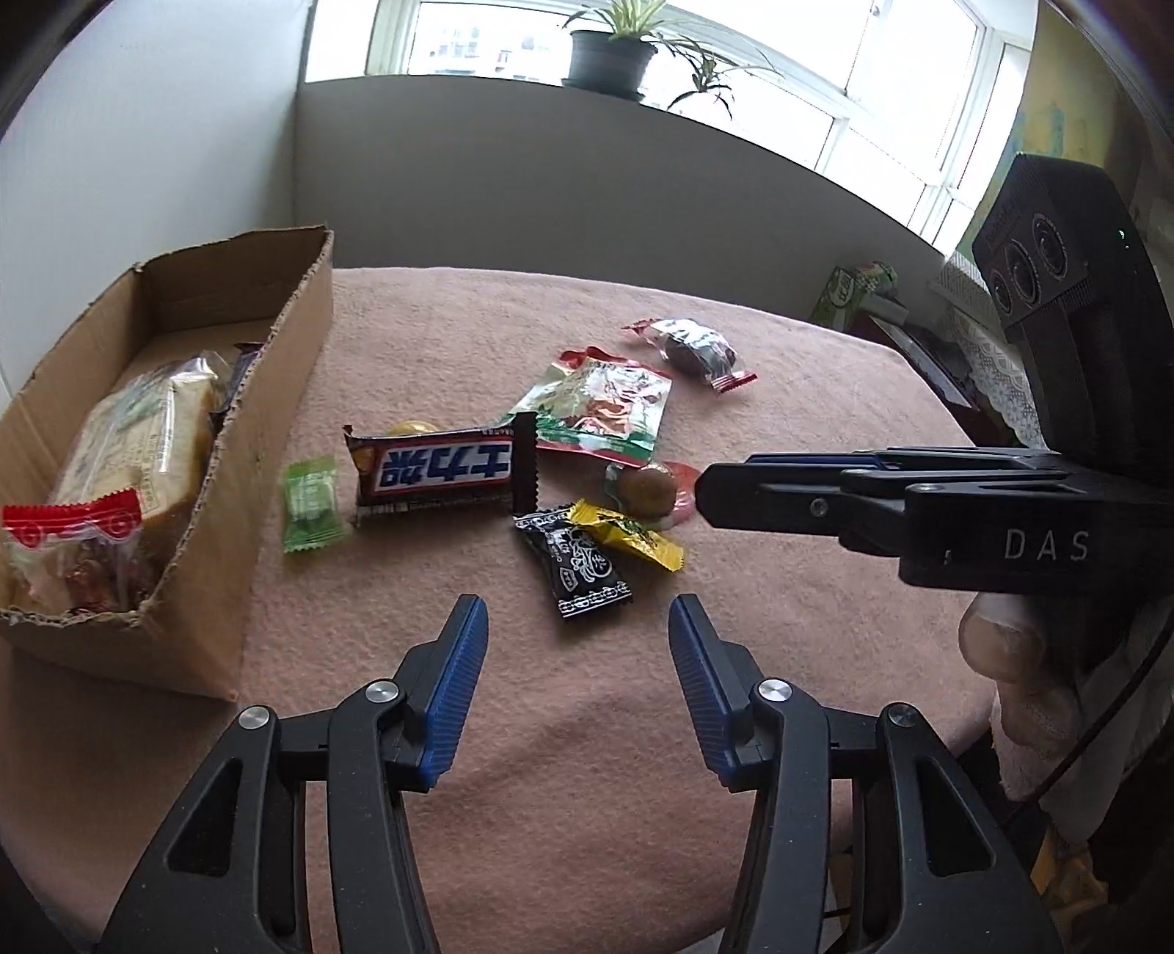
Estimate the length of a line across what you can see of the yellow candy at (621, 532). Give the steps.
Actual size ≈ 5.0 cm
Endpoints: (566, 511), (684, 558)
Size in the image = √((684 - 566)² + (558 - 511)²) = 127 px
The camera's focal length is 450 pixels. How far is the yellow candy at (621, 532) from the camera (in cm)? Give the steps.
Distance from the camera = focal length · actual size / size in the image = 450 · 5.0 / 127 = 17.7 cm
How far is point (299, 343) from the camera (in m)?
0.175
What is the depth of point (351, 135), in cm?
47.3
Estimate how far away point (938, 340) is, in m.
0.910
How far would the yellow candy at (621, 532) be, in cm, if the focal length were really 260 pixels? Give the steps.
Distance from the camera = focal length · actual size / size in the image = 260 · 5.0 / 127 = 10.2 cm
